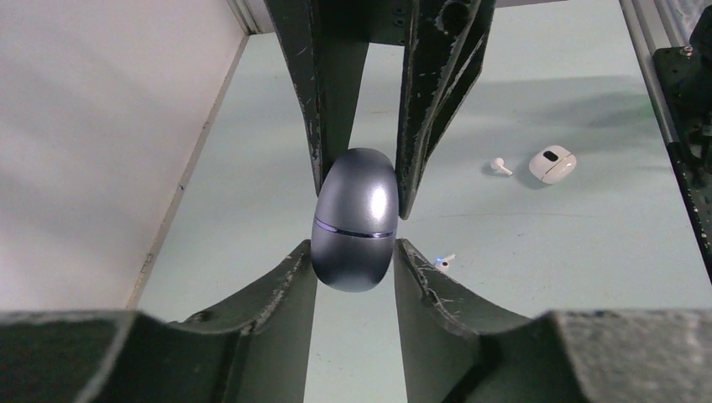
How far must the fingertips go to be at the glossy grey egg-shaped charging case at pixel (354, 214)? Answer in a sentence.

It's 35 millimetres.

